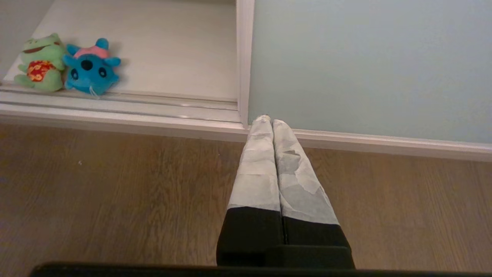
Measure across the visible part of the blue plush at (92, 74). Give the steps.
Real size ≈ 14.9 cm
Edge pixels: (90, 47), (94, 95)
Size in the image = √((94 - 90)² + (95 - 47)²) = 48 px
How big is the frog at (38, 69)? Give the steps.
Real size ≈ 15.8 cm
Edge pixels: (37, 90), (42, 38)
Size in the image = √((42 - 37)² + (90 - 38)²) = 52 px
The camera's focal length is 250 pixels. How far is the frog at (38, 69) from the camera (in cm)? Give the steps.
Depth = focal length · real size / size in the image = 250 · 15.8 / 52 = 76.0 cm
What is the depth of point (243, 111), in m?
0.67
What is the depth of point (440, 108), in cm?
62.4
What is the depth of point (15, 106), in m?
0.74
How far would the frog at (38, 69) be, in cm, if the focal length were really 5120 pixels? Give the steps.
Depth = focal length · real size / size in the image = 5120 · 15.8 / 52 = 1555.7 cm
